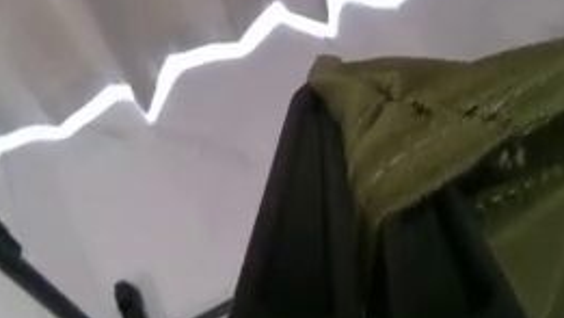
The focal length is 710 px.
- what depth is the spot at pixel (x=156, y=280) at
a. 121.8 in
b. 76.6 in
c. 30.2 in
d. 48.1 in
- d. 48.1 in
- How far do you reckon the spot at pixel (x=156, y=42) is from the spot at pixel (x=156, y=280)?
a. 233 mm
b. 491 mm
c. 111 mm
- b. 491 mm
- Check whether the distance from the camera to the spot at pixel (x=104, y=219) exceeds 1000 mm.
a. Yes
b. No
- a. Yes
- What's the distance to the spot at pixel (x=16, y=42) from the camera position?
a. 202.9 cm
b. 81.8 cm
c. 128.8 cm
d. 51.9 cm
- c. 128.8 cm
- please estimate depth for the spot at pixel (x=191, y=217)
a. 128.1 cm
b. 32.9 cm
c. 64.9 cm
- a. 128.1 cm
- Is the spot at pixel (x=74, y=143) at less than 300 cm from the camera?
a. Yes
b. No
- a. Yes
